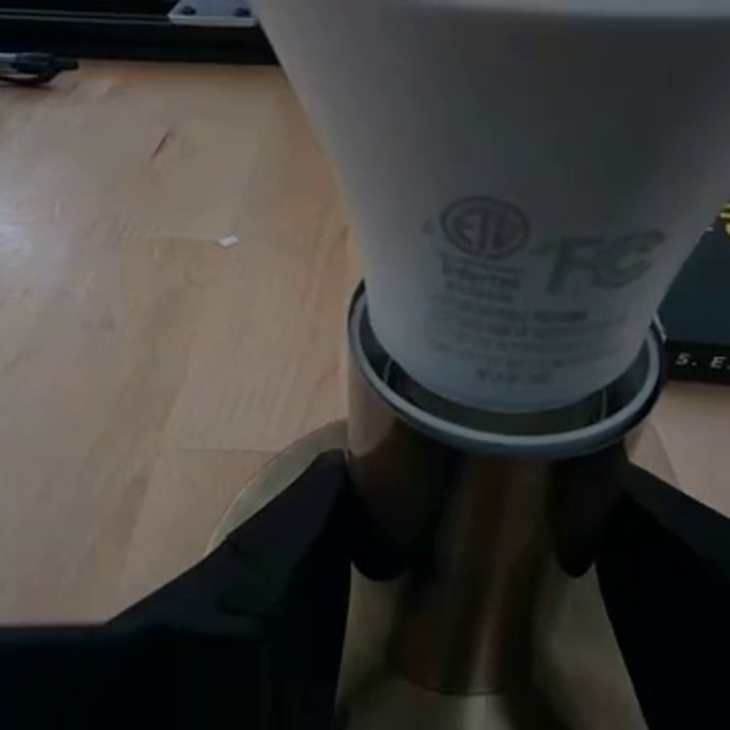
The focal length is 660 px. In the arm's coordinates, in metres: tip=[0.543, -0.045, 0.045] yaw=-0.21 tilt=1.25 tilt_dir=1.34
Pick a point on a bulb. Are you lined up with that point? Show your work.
Bulb: at (544, 130)
Spot straight below the gripper: (445, 631)
Error right in the image ≈ -0.005 m (as if seen from straight overhead; perspective puts the point's pixel right of the landing spot)
Error up in the image ≈ -0.026 m (as if seen from straight overhead; perspective puts the point's pixel above the landing spot)
Image right, in the arm's axes = (cos(yaw), sin(yaw)) = (cos(-0.21), sin(-0.21)) = (0.978, -0.208)
Image up, in the arm's axes = (-sin(yaw), cos(yaw)) = (0.208, 0.978)
Move = error right × image right + error up × image up = -0.005 × (0.978, -0.208) + (-0.026) × (0.208, 0.978) = (-0.010, -0.024) m
Target = tip + move = (0.543, -0.045) + (-0.010, -0.024) = (0.533, -0.069) m
Length of the move = √((-0.010)² + (-0.024)²) = 0.026 m
Lined up (within 0.02 m)? 0.026 ≥ 0.02, so no
